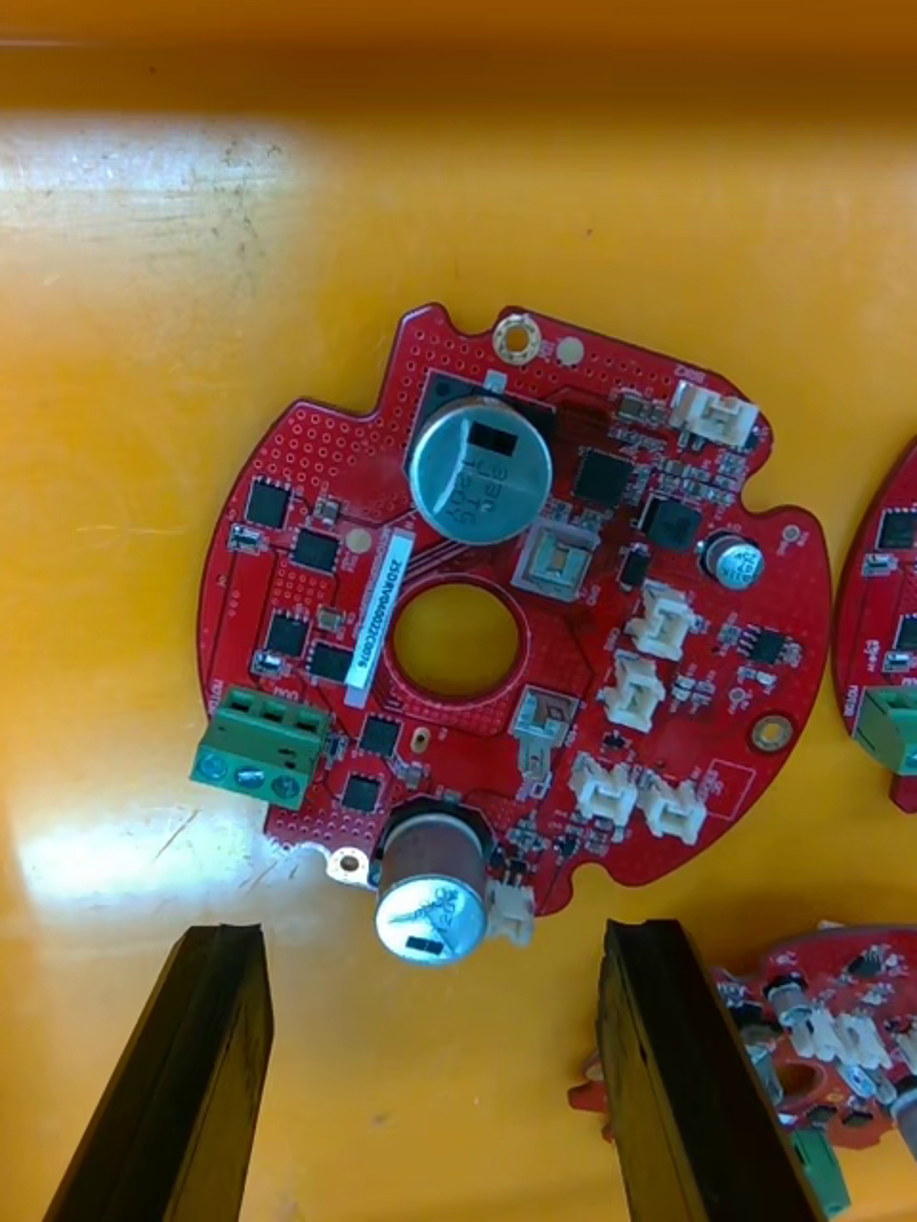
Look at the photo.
Before I do anything, I need to know how wide the green terminal block at 256,745 is. Use a full sentence.
Answer: The green terminal block at 256,745 measures 0.6 inches across.
Please report the distance between the lens and the red circuit board at 476,753. Use a full sentence.
Answer: In camera coordinates, the red circuit board at 476,753 has a depth of 4.5 inches.
